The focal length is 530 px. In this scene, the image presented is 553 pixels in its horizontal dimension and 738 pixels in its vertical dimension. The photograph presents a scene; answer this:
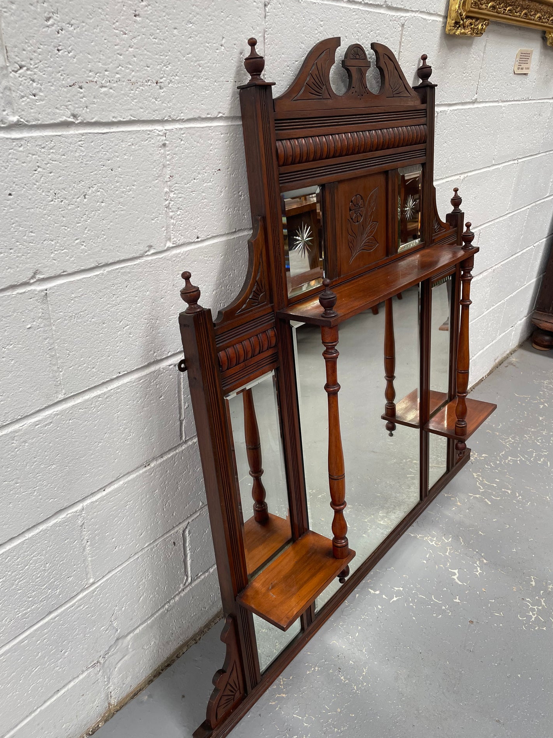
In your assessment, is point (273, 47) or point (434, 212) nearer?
point (273, 47)

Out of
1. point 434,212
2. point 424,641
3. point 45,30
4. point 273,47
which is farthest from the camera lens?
point 434,212

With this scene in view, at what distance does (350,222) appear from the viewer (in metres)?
1.17

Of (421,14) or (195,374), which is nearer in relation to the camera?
(195,374)

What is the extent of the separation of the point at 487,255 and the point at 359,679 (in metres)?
1.61

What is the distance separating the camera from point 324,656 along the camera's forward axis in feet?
3.95

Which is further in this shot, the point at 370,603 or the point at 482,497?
the point at 482,497

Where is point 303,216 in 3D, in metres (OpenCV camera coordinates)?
(0.05, -0.30, 1.05)

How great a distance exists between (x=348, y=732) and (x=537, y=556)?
0.73 metres

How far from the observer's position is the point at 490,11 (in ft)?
4.99

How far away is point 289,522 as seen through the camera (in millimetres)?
1170

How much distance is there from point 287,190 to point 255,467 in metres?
0.54

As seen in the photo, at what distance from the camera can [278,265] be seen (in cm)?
101

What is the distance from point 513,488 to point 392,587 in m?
0.60

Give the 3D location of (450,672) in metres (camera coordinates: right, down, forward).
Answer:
(0.38, 0.66, 1.15)

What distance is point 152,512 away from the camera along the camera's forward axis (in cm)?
108

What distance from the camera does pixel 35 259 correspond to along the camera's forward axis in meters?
0.77

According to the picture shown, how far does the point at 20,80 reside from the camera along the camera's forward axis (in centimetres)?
70

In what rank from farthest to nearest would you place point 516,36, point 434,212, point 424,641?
point 516,36, point 434,212, point 424,641

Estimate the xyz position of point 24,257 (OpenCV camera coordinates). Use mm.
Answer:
(-363, -161, 761)

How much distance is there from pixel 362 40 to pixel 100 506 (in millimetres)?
1135

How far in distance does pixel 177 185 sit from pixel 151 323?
0.81ft

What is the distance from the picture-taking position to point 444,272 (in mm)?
1466
